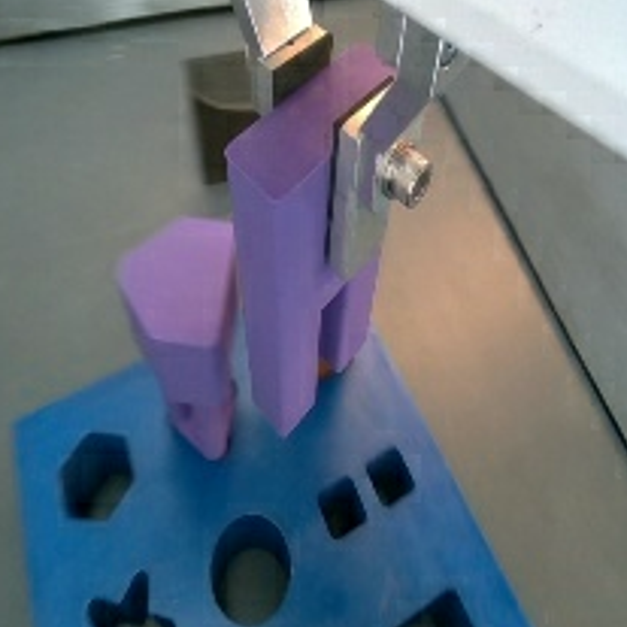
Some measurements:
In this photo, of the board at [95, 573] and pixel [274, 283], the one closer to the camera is pixel [274, 283].
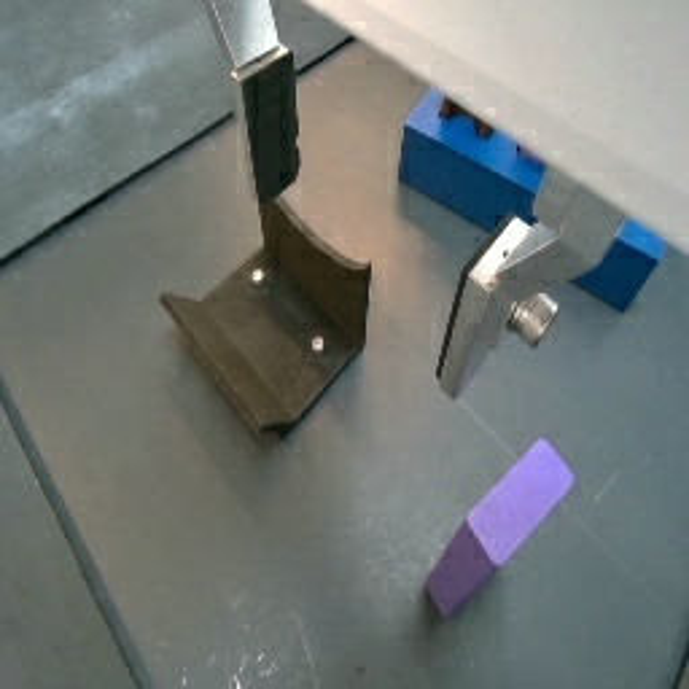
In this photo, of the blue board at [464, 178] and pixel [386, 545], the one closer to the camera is pixel [386, 545].
